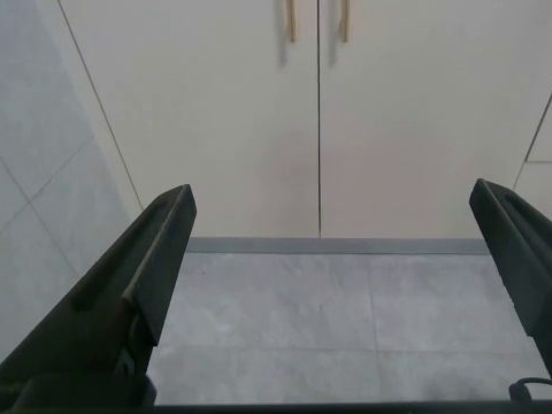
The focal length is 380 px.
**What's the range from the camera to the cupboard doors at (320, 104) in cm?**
Roughly 68.9 cm from the viewpoint.

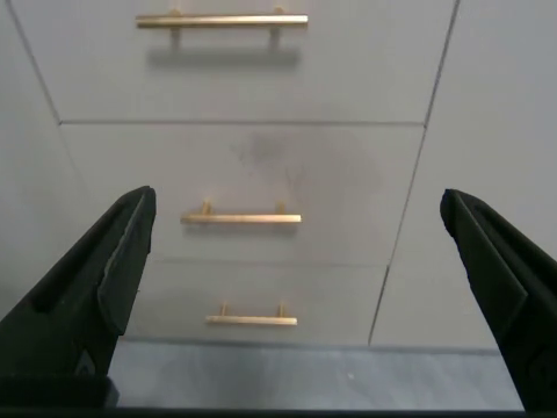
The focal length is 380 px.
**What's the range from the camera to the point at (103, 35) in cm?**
Roughly 35.6 cm from the viewpoint.

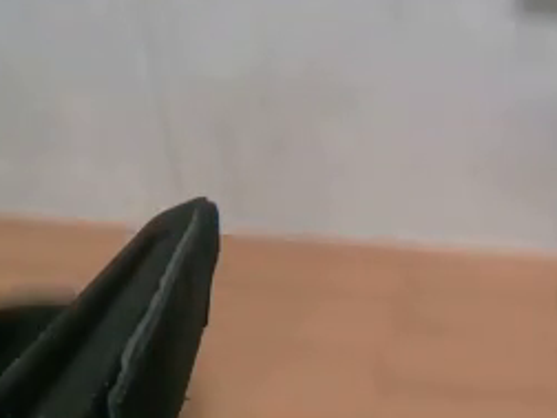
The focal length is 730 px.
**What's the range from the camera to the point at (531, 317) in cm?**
Roughly 77.7 cm from the viewpoint.

